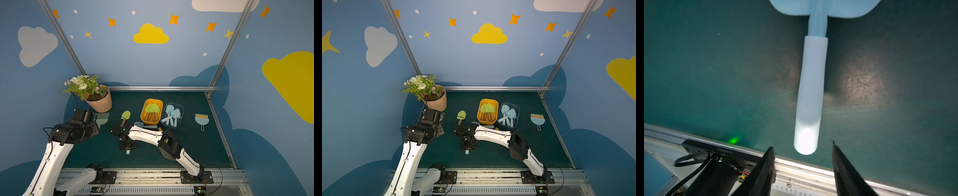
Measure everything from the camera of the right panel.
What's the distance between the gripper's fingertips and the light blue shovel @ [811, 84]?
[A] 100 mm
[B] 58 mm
[B] 58 mm
